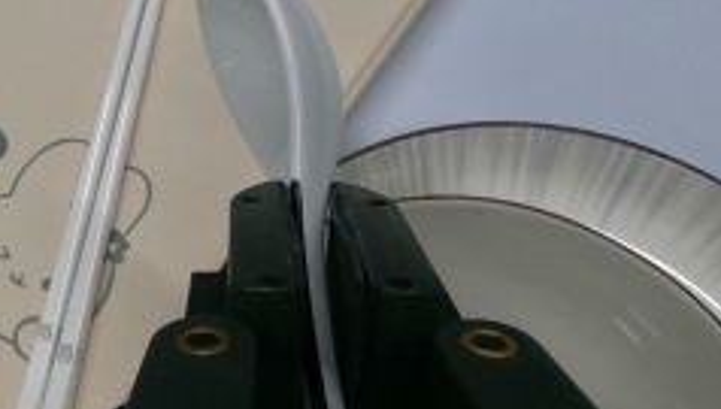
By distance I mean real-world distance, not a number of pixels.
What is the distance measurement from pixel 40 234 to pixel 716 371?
0.676ft

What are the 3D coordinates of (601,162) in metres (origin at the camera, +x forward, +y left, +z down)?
(0.205, -0.068, -0.012)

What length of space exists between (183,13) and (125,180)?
7.6 cm

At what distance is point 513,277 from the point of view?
8.16 inches

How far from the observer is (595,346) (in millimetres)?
202

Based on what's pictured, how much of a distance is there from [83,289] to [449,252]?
0.11 meters

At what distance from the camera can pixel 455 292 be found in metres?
0.20

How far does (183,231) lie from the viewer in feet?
0.69

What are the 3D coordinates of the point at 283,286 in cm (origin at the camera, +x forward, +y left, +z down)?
(7.9, 0.9, 1.0)

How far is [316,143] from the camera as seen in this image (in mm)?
115

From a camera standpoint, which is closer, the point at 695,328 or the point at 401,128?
the point at 695,328

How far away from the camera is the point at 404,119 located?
239 millimetres

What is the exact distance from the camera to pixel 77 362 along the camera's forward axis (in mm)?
185

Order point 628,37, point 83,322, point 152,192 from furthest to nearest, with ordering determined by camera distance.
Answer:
1. point 628,37
2. point 152,192
3. point 83,322

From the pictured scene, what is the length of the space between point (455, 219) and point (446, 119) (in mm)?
47

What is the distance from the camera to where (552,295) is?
20.6cm

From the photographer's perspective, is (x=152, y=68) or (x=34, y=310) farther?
(x=152, y=68)
